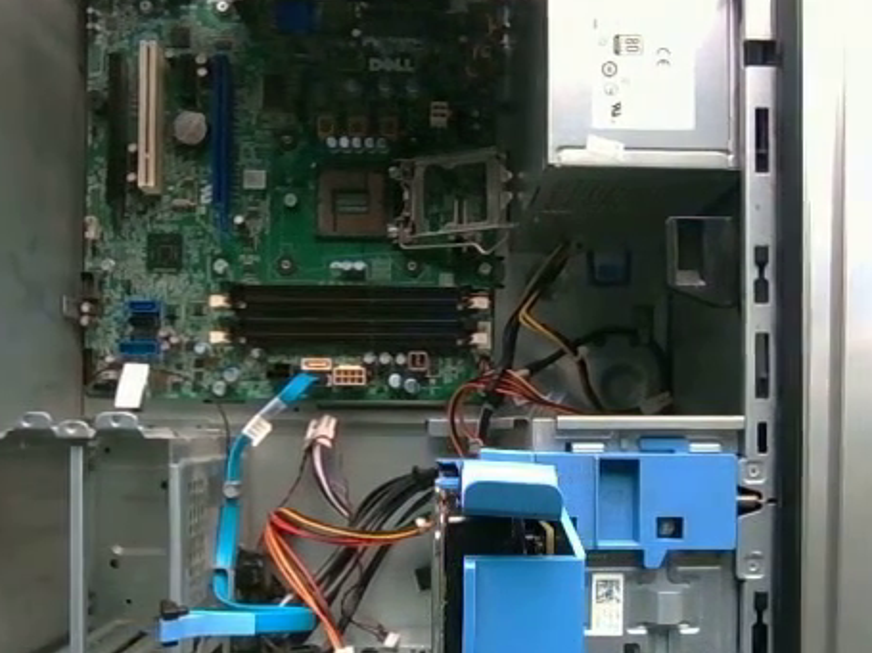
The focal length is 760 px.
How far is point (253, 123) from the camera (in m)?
0.450
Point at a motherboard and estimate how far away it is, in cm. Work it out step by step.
Location: (299, 190)
Edges: (88, 191), (506, 204)
Apparent size = √((506 − 88)² + (204 − 191)²) = 418 px
True size ≈ 24.7 cm
Depth = focal length × true size ÷ apparent size = 760 × 24.7 ÷ 418 = 44.9 cm
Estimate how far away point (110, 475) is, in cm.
46.1
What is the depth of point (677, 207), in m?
0.368
